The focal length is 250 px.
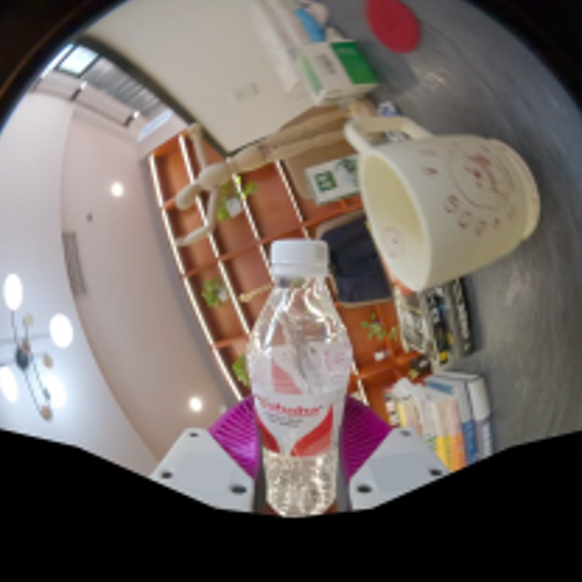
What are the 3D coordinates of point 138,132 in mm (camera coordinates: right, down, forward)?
(-1872, -1944, 2035)

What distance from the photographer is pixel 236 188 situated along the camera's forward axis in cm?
214.1

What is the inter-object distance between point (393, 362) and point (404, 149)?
262.8 cm

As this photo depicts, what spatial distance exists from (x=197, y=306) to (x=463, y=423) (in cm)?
249.2

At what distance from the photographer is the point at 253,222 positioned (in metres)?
2.31

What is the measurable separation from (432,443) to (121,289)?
212.3 cm

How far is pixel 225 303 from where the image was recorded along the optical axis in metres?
2.50

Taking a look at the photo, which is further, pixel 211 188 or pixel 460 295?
pixel 211 188

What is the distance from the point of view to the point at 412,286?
136 mm

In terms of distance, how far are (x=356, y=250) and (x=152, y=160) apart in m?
2.67

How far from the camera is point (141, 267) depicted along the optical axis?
1954 millimetres

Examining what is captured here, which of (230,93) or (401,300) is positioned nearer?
(401,300)

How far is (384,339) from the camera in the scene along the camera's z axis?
94.02 inches

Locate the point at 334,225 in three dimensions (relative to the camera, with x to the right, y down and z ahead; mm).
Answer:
(165, -252, 903)

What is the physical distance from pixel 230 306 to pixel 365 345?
1477mm

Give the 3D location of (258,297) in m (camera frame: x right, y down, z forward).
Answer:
(-0.326, 0.069, 2.470)

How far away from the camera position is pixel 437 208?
86 mm

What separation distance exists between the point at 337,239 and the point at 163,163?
2595mm

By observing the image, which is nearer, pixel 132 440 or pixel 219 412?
pixel 132 440

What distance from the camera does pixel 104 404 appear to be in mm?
1057

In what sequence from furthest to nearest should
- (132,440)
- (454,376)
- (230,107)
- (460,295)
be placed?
1. (132,440)
2. (230,107)
3. (454,376)
4. (460,295)

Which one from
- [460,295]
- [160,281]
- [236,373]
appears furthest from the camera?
[236,373]

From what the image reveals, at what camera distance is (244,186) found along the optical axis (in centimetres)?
221.6
